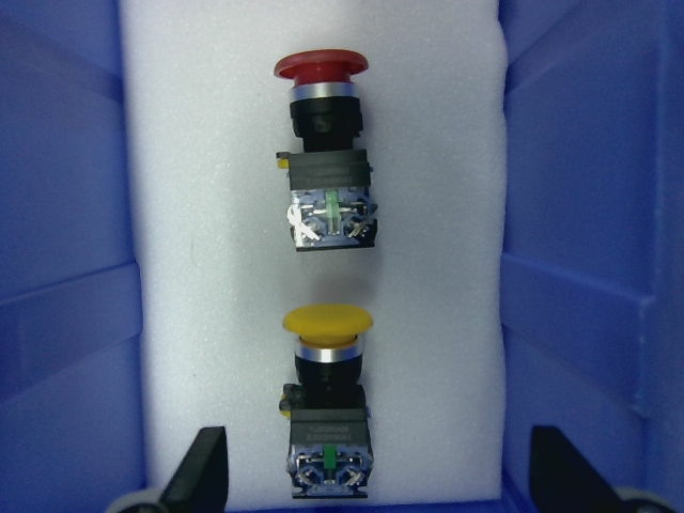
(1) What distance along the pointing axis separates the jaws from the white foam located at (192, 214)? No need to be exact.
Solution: 3 inches.
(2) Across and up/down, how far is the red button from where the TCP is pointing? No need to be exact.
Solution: Left by 1 inch, up by 4 inches.
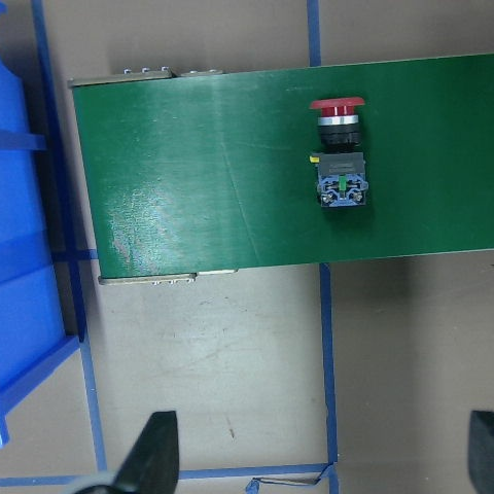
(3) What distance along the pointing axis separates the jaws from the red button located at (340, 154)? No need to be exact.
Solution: 8 inches.
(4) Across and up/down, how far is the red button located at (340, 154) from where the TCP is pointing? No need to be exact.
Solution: Right by 1 inch, up by 4 inches.
